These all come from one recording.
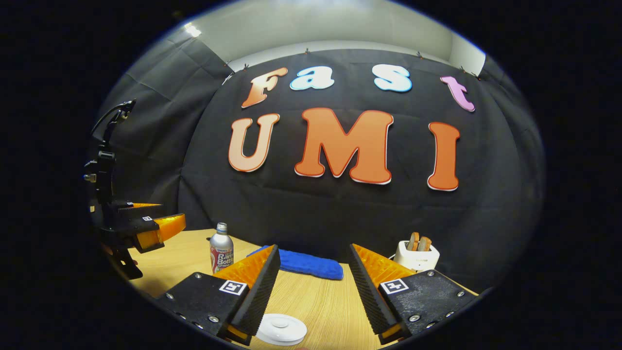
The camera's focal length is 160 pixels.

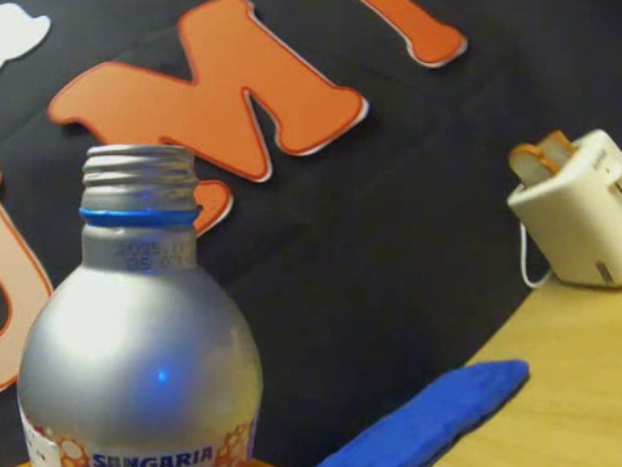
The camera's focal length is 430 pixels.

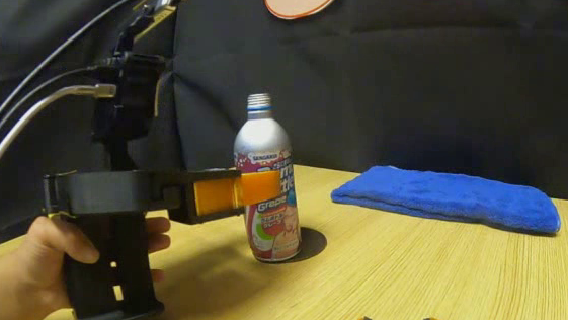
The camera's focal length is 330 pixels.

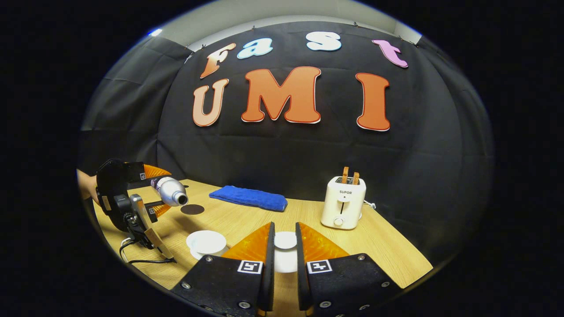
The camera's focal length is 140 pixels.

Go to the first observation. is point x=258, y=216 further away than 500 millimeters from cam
yes
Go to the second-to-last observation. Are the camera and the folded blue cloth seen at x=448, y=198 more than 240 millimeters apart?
yes
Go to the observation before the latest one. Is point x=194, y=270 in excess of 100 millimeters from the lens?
yes
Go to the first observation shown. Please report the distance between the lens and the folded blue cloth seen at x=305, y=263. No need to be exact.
Somewhere near 497 millimeters.
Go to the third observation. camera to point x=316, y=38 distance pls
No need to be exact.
624 millimeters.
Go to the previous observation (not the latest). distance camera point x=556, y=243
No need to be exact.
Maybe 275 millimeters.
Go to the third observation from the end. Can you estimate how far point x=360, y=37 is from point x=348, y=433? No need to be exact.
Approximately 628 millimeters.
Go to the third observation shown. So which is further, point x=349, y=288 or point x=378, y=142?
I'd go with point x=378, y=142.
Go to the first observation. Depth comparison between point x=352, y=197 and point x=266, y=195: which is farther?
It's point x=266, y=195.
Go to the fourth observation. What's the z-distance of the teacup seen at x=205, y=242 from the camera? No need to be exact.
Looks like 189 millimeters.
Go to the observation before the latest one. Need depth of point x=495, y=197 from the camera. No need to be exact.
It's 401 millimeters away.
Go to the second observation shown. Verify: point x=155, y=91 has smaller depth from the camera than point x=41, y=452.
no
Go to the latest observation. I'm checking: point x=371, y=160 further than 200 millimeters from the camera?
yes
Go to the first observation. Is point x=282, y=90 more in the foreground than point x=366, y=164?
no
